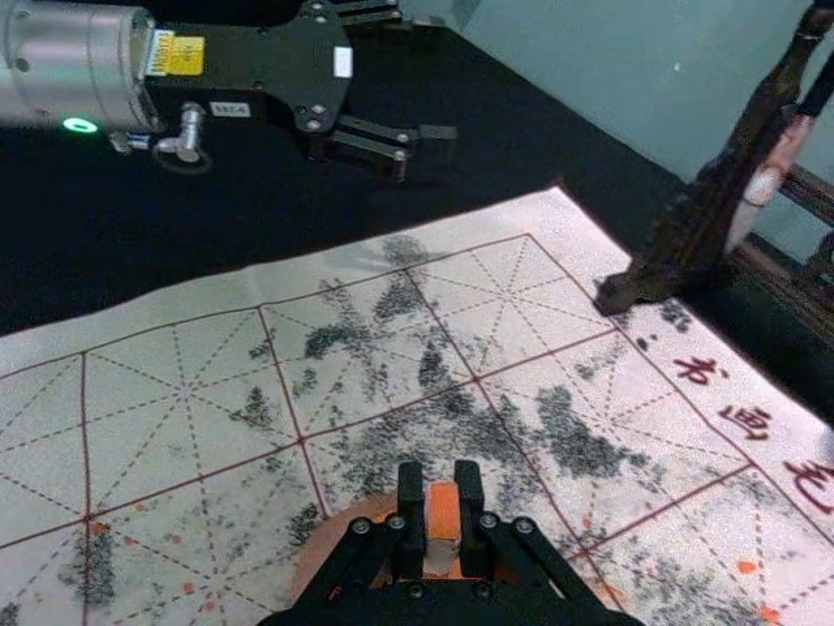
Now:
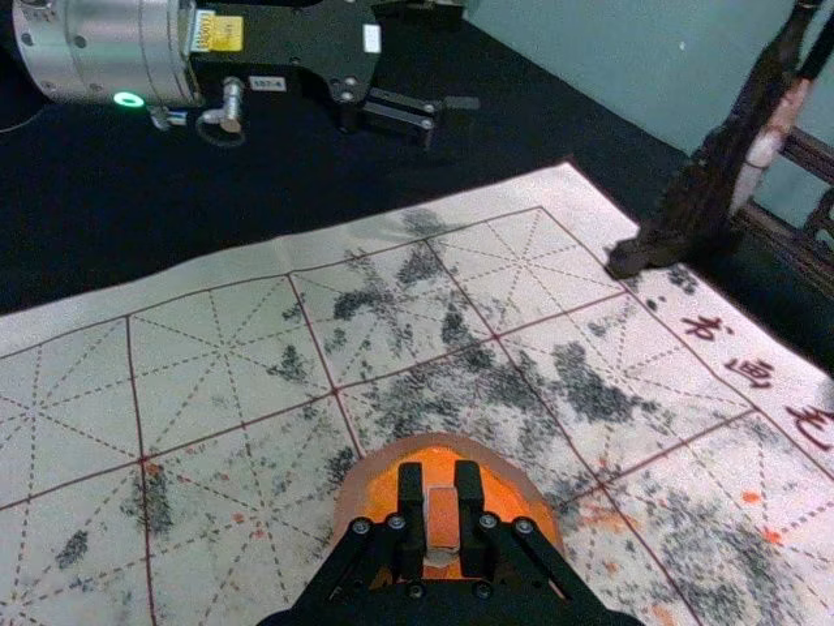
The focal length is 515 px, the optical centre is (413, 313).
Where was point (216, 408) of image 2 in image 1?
[173, 459]
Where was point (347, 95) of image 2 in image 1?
[313, 124]
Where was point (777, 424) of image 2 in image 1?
[775, 482]
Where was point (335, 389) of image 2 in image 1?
[302, 437]
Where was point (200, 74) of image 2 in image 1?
[156, 99]
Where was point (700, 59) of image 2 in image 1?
[695, 81]
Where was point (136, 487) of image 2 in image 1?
[78, 550]
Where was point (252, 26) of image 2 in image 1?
[213, 48]
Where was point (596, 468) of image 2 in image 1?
[579, 531]
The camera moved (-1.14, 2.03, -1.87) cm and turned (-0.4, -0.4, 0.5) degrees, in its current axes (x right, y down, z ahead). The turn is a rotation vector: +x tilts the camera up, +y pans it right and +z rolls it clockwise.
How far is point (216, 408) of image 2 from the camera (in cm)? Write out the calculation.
In image 1: (173, 459)
Lens distortion: small
Corrected for the turn = (173, 459) rotated by (0.4, 0.4, -0.5) degrees = (179, 457)
Shift in y = 457 - 408 = 49 px
Pixels from centre = 457 - 313 = 144 px
Depth = (focal length * move down - pixels from centre * move ahead) / shift = (515 * 2.03 - 144 * (-1.87)) / 49 = (1045.45 - (-269.28)) / 49 = 1314.73 / 49 = 26.8 cm
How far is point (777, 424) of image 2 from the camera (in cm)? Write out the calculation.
In image 1: (775, 482)
Lens distortion: small
Corrected for the turn = (775, 482) rotated by (0.4, 0.4, -0.5) degrees = (781, 476)
Shift in y = 476 - 424 = 52 px
Pixels from centre = 476 - 313 = 163 px
Depth = (focal length * move down - pixels from centre * move ahead) / shift = (515 * 2.03 - 163 * (-1.87)) / 52 = (1045.45 - (-304.81)) / 52 = 1350.26 / 52 = 26.0 cm
